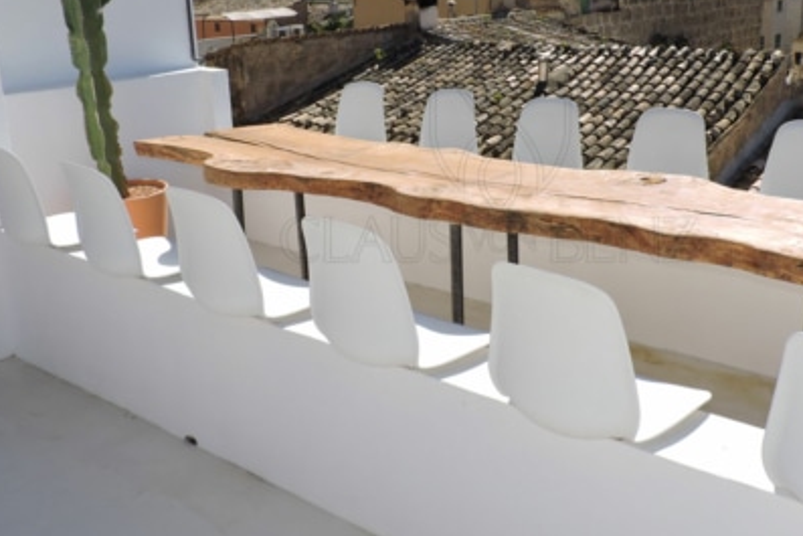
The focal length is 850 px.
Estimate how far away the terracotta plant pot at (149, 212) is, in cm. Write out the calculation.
Endpoints: (146, 179), (146, 238)
Real span ~ 30.5 cm
Span in the image = 238 - 179 = 59 px
Distance = focal length * real span / span in the image = 850 * 30.5 / 59 = 439.4 cm
